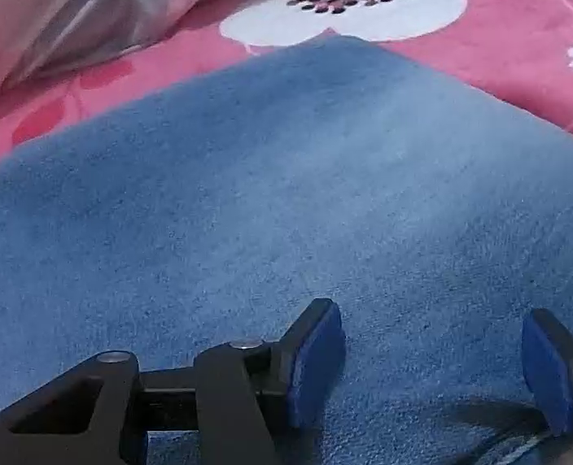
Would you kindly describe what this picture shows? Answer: A close-up of blue denim fabric lying on a pink floral cloth, with dark gripper parts at the bottom edge.
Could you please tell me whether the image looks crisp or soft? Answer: The image looks somewhat soft, with fine detail a little blurred.
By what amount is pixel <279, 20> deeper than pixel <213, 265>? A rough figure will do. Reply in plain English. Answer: Approximately 28 centimeters.
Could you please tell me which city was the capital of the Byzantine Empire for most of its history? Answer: Constantinople was the capital of the Byzantine Empire for most of its history.
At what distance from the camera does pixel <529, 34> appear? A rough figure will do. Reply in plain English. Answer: Its depth is about 35 centimeters.
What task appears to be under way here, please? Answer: Handling or folding clothing
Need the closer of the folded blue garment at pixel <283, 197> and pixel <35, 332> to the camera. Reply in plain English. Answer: Pixel <35, 332> is in front.
